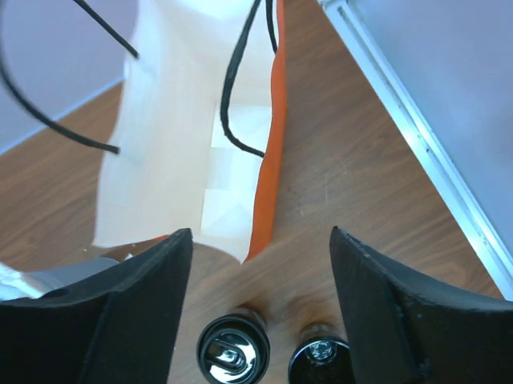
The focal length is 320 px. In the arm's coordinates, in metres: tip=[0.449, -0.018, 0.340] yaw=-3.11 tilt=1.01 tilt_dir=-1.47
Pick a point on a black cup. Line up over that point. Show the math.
Black cup: pixel (234, 348)
Spot straight below the gripper: (286, 237)
Gap right in the image ≈ -0.057 m
Gap up in the image ≈ -0.127 m
Image right, in the arm's axes = (cos(yaw), sin(yaw)) = (cos(-3.11), sin(-3.11)) = (-1.000, -0.032)
Image up, in the arm's axes = (-sin(yaw), cos(yaw)) = (0.032, -1.000)
Move = gap right × image right + gap up × image up = -0.057 × (-1.000, -0.032) + (-0.127) × (0.032, -1.000) = (0.053, 0.129) m
Target = tip + move = (0.449, -0.018) + (0.053, 0.129) = (0.502, 0.111) m
Length of the move = √(0.053² + 0.129²) = 0.139 m
Lined up already (within 0.02 m)? 0.139 ≥ 0.02, so no
